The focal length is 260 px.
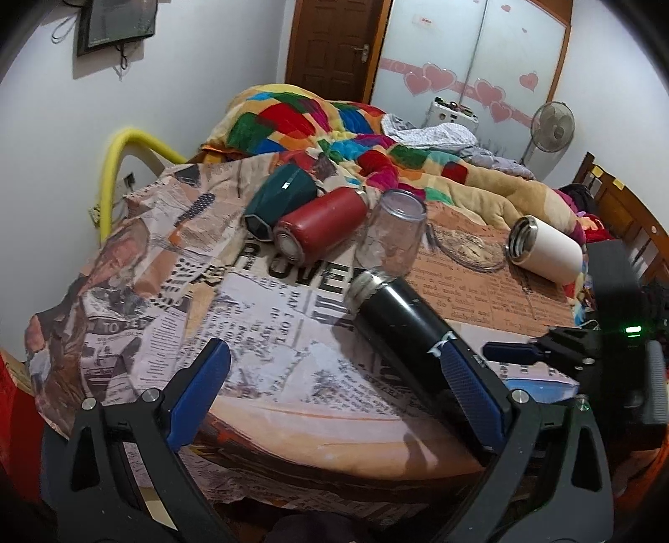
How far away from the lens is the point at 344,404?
20.0 centimetres

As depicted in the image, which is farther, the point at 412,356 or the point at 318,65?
the point at 318,65

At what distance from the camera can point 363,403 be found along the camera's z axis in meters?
0.201

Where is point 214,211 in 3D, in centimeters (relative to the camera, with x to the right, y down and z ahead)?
(-26.7, -12.8, 51.7)

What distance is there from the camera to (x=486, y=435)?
0.062 m

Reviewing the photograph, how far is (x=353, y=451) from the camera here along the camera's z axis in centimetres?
17.2

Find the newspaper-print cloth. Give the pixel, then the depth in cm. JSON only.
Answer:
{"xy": [268, 334], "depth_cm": 23.5}

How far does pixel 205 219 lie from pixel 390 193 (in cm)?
39.0

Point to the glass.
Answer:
(393,234)

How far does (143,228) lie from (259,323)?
315mm

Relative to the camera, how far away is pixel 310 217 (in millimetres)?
269

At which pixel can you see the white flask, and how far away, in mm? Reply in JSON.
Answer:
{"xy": [548, 251], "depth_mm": 287}

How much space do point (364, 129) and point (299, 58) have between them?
2069 mm

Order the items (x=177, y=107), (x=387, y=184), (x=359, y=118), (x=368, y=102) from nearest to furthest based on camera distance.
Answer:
(x=387, y=184) < (x=359, y=118) < (x=177, y=107) < (x=368, y=102)

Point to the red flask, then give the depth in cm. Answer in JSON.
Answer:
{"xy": [318, 230], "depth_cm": 27.0}

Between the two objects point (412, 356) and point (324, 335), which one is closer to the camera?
point (412, 356)

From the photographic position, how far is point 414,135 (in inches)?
35.31

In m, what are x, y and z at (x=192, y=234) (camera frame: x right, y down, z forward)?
(-0.267, -0.066, 0.425)

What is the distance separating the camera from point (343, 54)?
1925mm

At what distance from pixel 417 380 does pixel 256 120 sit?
0.732m

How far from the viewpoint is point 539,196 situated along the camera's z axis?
565 millimetres
